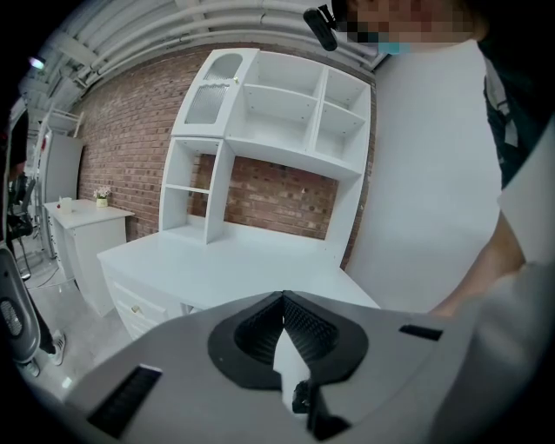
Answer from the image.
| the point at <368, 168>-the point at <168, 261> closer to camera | point at <168, 261> |
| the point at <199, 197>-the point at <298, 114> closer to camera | point at <298, 114> |
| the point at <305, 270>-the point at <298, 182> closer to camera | point at <305, 270> |
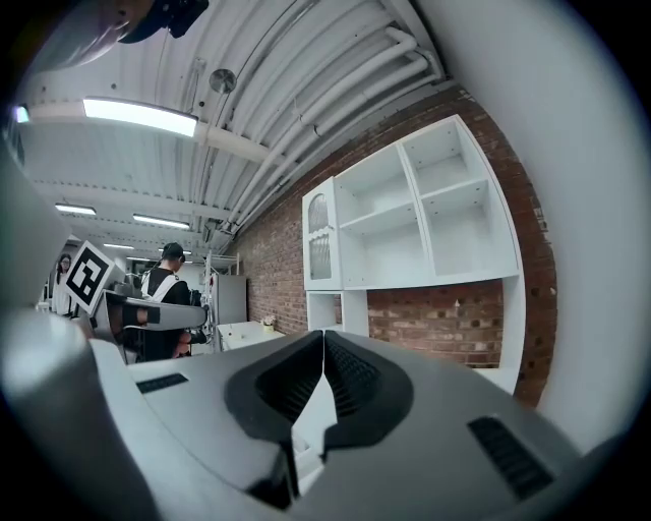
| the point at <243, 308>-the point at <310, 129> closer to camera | point at <310, 129> |
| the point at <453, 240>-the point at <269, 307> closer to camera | point at <453, 240> |
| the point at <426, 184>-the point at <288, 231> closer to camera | point at <426, 184> |
